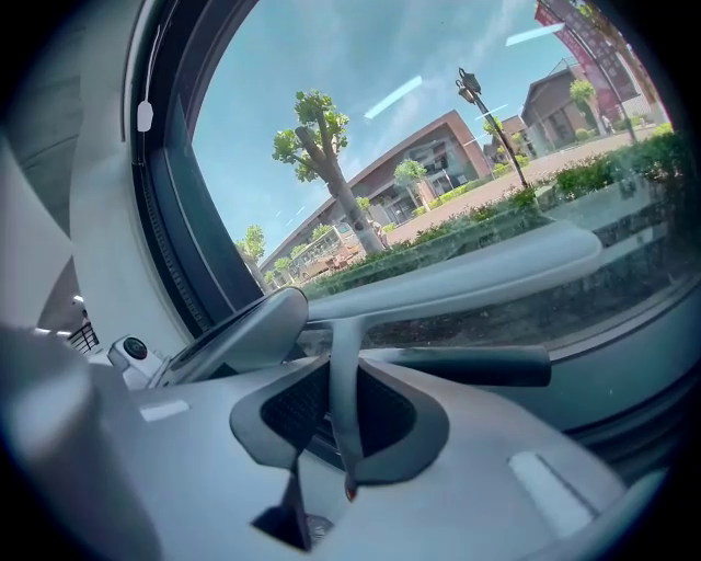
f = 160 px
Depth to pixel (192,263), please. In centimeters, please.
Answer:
about 33.1 cm
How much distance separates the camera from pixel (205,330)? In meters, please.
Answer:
about 0.322 m
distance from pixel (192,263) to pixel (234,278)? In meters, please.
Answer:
about 0.136 m
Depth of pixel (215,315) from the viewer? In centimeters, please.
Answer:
about 34.2 cm
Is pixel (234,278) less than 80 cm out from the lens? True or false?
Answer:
true
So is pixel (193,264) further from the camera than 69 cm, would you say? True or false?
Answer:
false
